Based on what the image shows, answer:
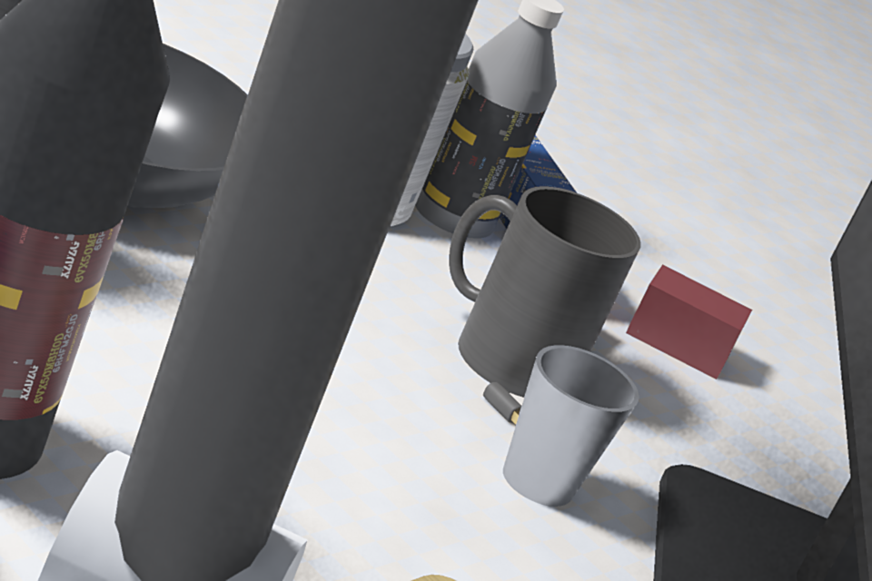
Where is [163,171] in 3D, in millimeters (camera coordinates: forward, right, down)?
(1362, -174, -76)

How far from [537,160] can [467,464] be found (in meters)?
0.38

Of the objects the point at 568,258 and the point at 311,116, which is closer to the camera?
the point at 311,116

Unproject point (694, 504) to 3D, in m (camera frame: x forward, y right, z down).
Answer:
(1.349, 0.163, 0.135)

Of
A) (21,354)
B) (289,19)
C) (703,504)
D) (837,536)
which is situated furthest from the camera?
(703,504)

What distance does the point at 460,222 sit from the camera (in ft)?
4.70

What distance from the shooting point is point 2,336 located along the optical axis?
3.531 ft

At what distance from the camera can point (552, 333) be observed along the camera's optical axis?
4.536 ft

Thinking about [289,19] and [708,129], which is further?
[708,129]

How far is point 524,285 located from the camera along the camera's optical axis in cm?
137.5

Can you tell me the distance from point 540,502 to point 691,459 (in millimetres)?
158

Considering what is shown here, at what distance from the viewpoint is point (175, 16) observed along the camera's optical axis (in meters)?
1.73

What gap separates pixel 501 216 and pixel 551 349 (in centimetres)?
33.5

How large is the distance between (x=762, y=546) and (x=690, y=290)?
0.849 feet

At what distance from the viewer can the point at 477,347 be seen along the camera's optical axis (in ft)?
4.62

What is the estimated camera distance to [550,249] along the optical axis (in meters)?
1.36

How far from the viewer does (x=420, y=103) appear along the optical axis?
0.70 m
